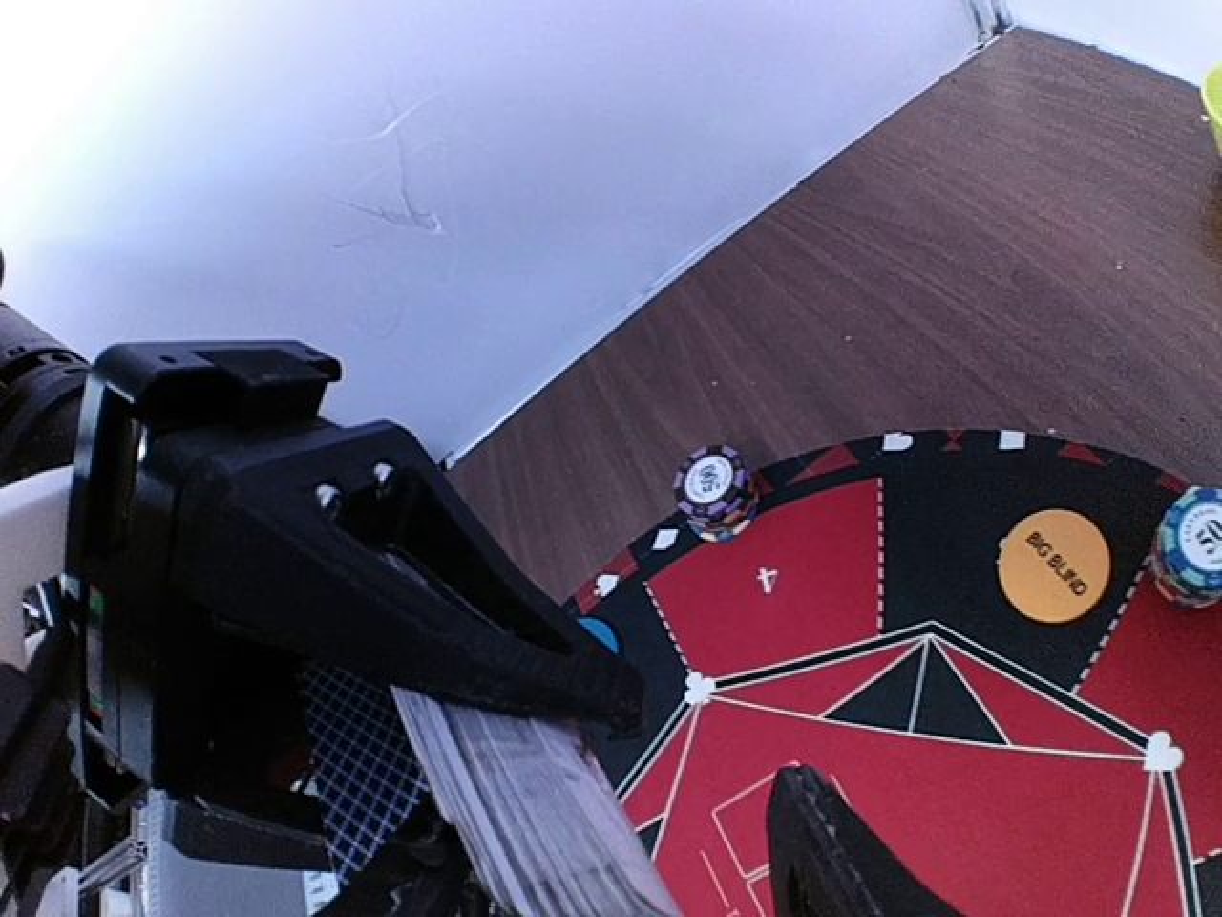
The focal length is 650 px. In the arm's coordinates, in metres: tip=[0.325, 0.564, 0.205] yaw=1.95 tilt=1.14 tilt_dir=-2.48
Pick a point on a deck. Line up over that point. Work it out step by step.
Deck: pixel (518, 810)
Spot straight below the gripper: (630, 801)
Error right in the picture: about -0.003 m
Error up in the picture: about -0.003 m
Picture right, in the arm's axes = (cos(yaw), sin(yaw)) = (cos(1.95), sin(1.95)) = (-0.370, 0.929)
Picture up, in the arm's axes = (-sin(yaw), cos(yaw)) = (-0.929, -0.370)
Move = error right * picture right + error up * picture up = -0.003 * (-0.370, 0.929) + (-0.003) * (-0.929, -0.370) = (0.004, -0.002) m
New position = tip + move = (0.325, 0.564) + (0.004, -0.002) = (0.329, 0.562) m
Distance to move = sqrt(0.004^2 + (-0.002)^2) = 0.004 m
Lined up before the move (within 0.02 m)? 0.004 < 0.02, so yes
